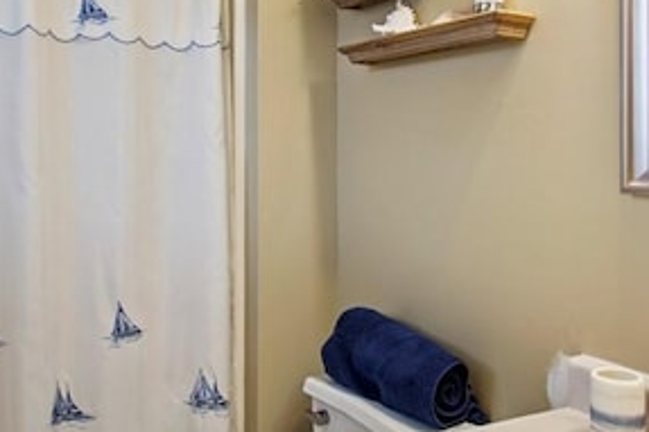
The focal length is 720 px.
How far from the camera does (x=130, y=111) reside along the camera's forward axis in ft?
5.54

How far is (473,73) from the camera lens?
4.59 feet

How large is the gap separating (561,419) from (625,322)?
18cm

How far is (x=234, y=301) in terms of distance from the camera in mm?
1844

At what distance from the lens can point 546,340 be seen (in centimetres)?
130

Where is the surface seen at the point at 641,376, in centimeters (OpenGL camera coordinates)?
(46, -23, -112)

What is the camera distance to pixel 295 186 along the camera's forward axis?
1.81m

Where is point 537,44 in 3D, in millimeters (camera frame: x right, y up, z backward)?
(372, 306, -1267)

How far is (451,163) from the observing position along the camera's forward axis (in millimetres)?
1471

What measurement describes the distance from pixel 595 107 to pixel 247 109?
2.92 ft

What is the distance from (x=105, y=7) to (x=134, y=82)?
19 centimetres

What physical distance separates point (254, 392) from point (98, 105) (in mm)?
813

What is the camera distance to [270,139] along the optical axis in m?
1.77

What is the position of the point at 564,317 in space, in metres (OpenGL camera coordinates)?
(0.40, -0.17, -1.26)

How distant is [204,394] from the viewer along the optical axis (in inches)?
72.0

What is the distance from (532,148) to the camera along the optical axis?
129cm

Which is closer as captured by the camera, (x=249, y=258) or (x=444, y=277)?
(x=444, y=277)

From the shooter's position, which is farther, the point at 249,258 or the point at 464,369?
the point at 249,258

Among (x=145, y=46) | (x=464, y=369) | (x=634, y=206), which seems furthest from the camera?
(x=145, y=46)

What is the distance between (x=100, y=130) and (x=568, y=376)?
1129 mm

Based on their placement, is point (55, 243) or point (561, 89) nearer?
point (561, 89)

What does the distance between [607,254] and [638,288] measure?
0.07 m

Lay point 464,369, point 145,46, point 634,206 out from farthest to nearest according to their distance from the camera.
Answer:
point 145,46, point 464,369, point 634,206
